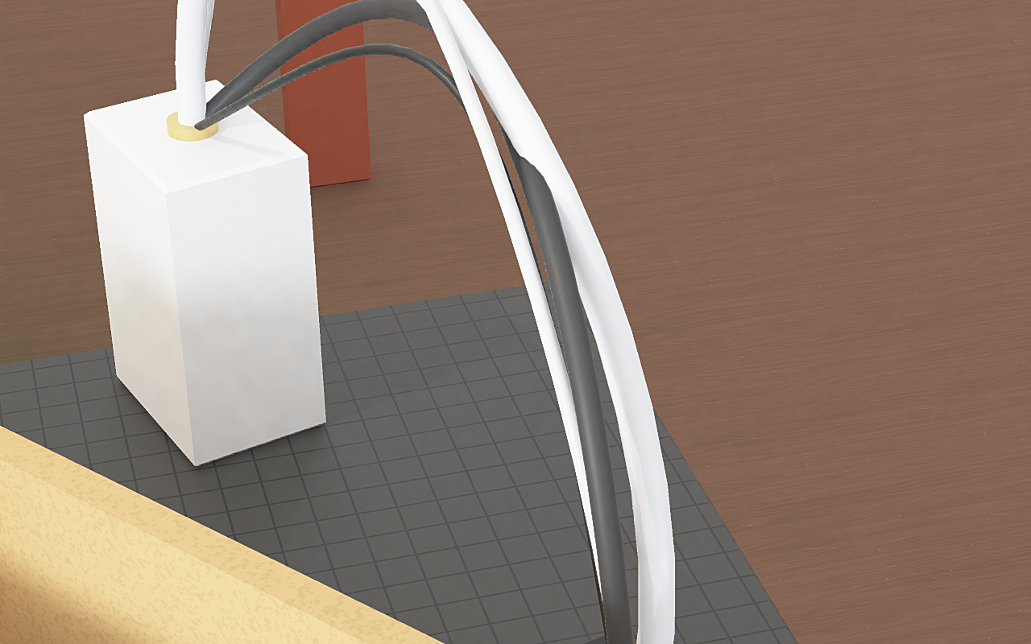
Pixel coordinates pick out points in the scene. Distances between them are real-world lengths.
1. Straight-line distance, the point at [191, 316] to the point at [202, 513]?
Approximately 0.08 metres.
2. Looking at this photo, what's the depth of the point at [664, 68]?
3.20 metres.
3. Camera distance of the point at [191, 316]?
I'd estimate 0.87 metres.
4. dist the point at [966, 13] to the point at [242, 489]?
I'd say 2.66 metres.
